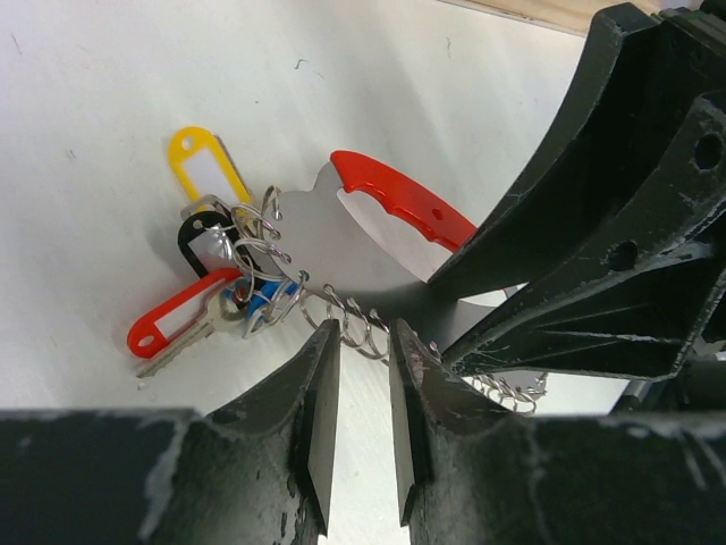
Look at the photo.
* **point 75,287 depth estimate:** 15.4cm
* **point 564,409 depth estimate:** 31.1cm
* **point 84,98 depth estimate:** 16.8cm
* **point 373,25 depth estimate:** 27.4cm
* **point 699,321 depth estimate:** 12.9cm
